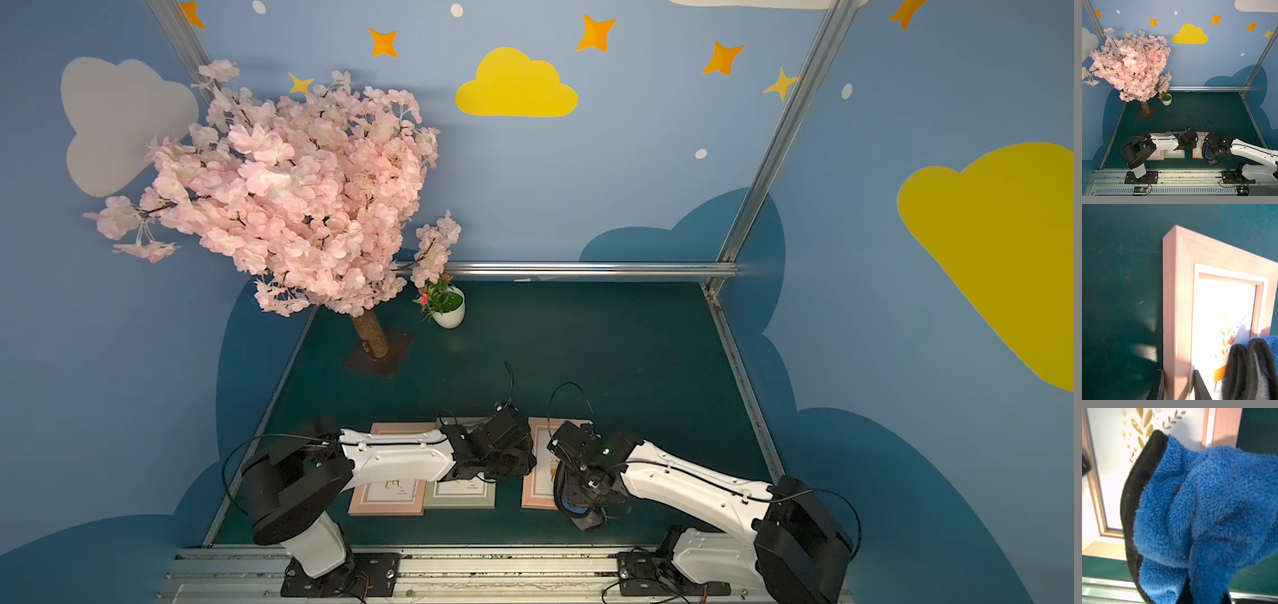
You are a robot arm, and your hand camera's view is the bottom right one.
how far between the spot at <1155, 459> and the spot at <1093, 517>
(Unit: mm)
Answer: 105 mm
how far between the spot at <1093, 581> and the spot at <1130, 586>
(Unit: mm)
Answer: 57 mm
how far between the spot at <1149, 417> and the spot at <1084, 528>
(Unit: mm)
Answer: 131 mm
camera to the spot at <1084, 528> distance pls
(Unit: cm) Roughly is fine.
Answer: 14 cm
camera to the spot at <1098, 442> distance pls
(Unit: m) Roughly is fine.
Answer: 0.11 m
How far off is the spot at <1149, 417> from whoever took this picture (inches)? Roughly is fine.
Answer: 4 in
